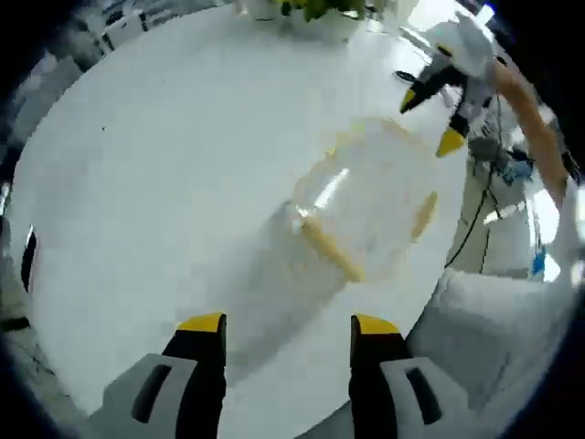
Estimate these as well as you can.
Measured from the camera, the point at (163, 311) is 0.153 m away.
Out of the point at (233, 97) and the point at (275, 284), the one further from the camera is the point at (233, 97).
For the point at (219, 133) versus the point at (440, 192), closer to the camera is the point at (219, 133).
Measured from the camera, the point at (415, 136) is 0.356 m away.
